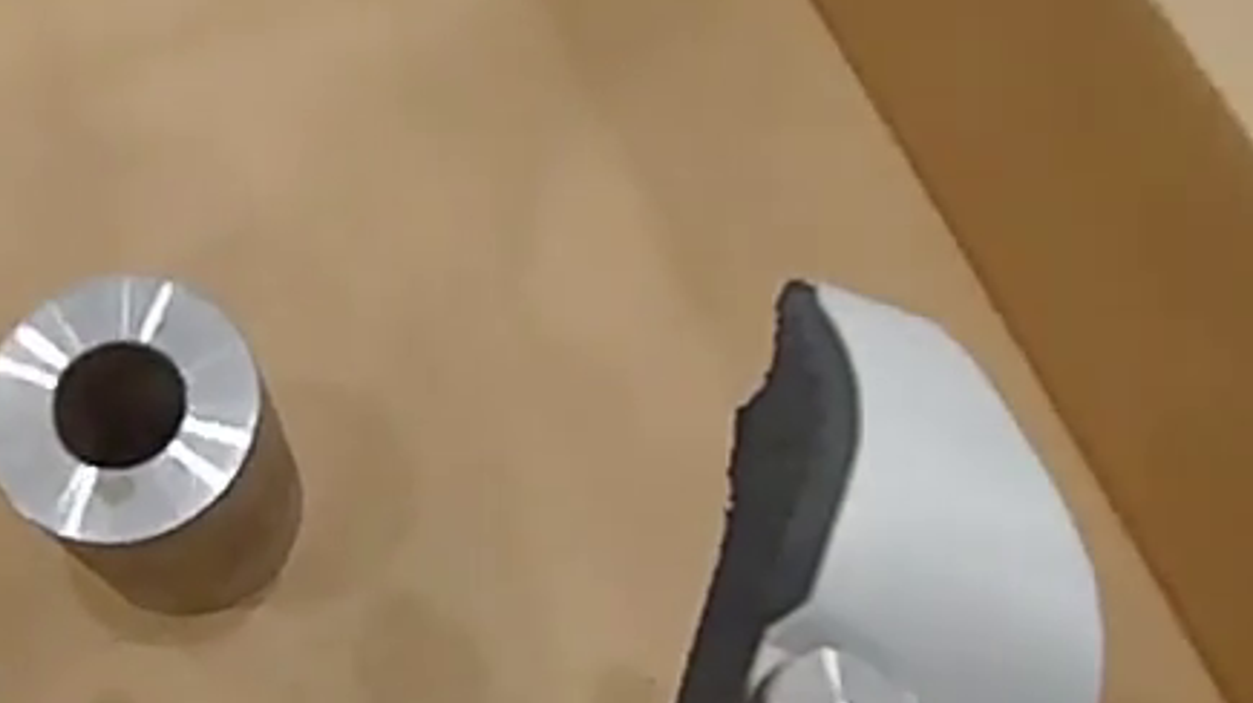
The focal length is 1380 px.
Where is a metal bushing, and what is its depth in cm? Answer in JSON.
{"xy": [122, 407], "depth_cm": 19.4}
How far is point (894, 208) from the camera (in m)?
0.236
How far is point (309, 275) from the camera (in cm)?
24.1
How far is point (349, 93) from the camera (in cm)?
25.3
